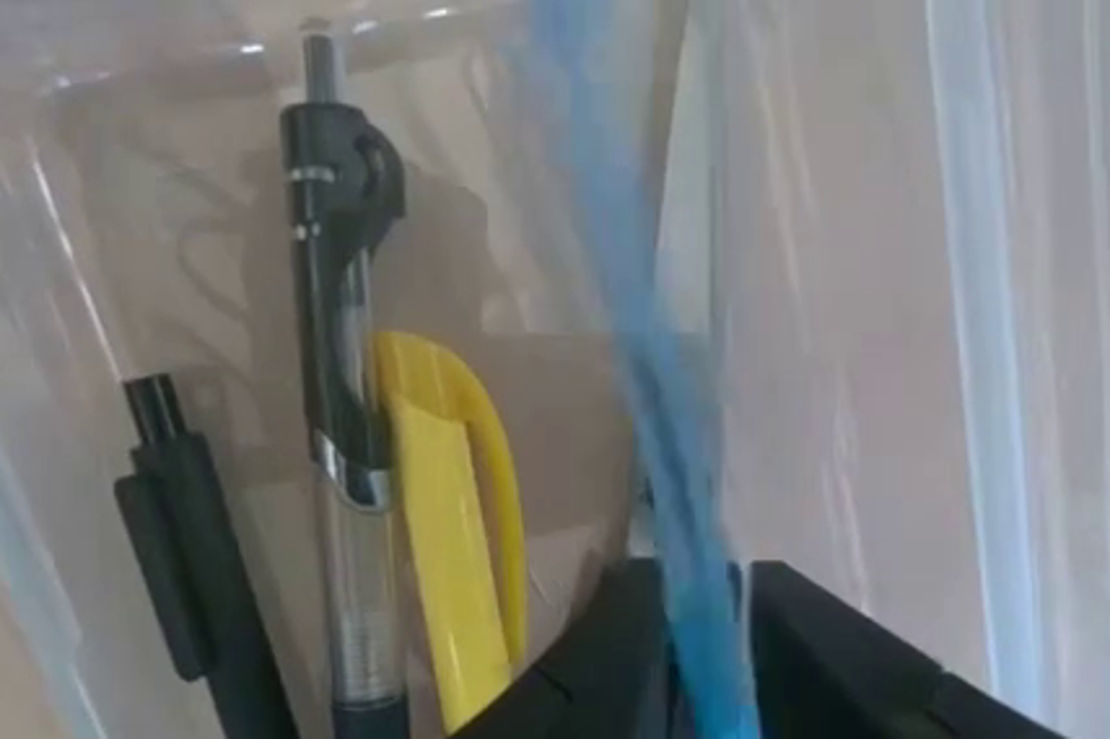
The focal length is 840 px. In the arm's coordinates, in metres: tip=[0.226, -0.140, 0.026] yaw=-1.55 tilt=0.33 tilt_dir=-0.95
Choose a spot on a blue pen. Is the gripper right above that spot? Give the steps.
Blue pen: pixel (652, 468)
Going straight down, the gripper lands at: (614, 540)
Error right in the image ≈ 0.006 m
Error up in the image ≈ 0.012 m
Image right, in the arm's axes = (cos(yaw), sin(yaw)) = (cos(-1.55), sin(-1.55)) = (0.021, -1.000)
Image up, in the arm's axes = (-sin(yaw), cos(yaw)) = (1.000, 0.021)
Move = error right * image right + error up * image up = 0.006 * (0.021, -1.000) + 0.012 * (1.000, 0.021) = (0.012, -0.006) m
Target = tip + move = (0.226, -0.140) + (0.012, -0.006) = (0.238, -0.146) m
Distance to move = sqrt(0.012^2 + (-0.006)^2) = 0.013 m
Lined up (within 0.02 m)? 0.013 < 0.02, so yes
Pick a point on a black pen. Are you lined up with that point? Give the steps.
Black pen: pixel (333, 390)
Going straight down, the gripper lands at: (614, 540)
Error right in the image ≈ -0.044 m
Error up in the image ≈ 0.027 m
Image right, in the arm's axes = (cos(yaw), sin(yaw)) = (cos(-1.55), sin(-1.55)) = (0.021, -1.000)
Image up, in the arm's axes = (-sin(yaw), cos(yaw)) = (1.000, 0.021)
Move = error right * image right + error up * image up = -0.044 * (0.021, -1.000) + 0.027 * (1.000, 0.021) = (0.026, 0.045) m
Target = tip + move = (0.226, -0.140) + (0.026, 0.045) = (0.252, -0.095) m
Distance to move = sqrt(0.026^2 + 0.045^2) = 0.052 m
Lined up (within 0.02 m)? 0.052 >= 0.02, so no
